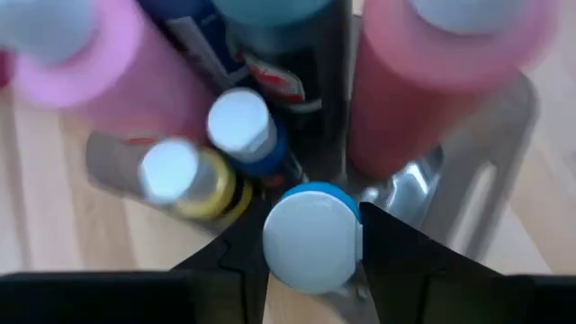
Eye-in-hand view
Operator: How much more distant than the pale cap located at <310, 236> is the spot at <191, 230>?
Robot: 5.6 inches
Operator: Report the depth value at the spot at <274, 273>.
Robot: 3.2 inches
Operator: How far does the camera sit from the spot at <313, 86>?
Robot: 5.1 inches
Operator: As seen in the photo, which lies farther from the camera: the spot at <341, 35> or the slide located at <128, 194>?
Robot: slide not found
